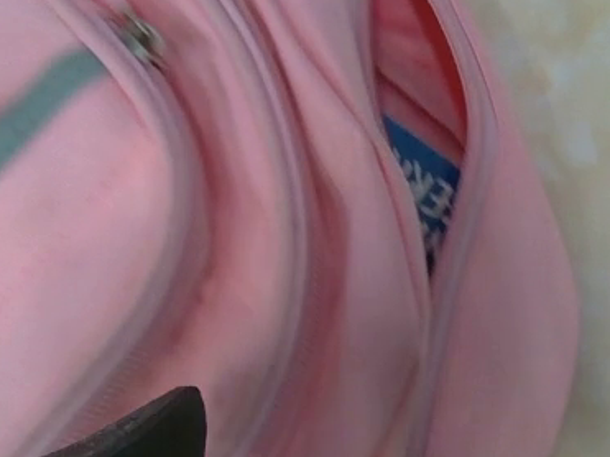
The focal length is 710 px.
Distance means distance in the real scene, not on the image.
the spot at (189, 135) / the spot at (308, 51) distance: 4 centimeters.
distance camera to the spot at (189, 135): 18 centimeters.
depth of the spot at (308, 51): 18 centimeters.
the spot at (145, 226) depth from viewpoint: 17 centimeters.
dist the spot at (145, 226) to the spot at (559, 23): 16 centimeters.
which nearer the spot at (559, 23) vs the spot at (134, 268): The spot at (134, 268).
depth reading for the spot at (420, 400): 18 centimeters.
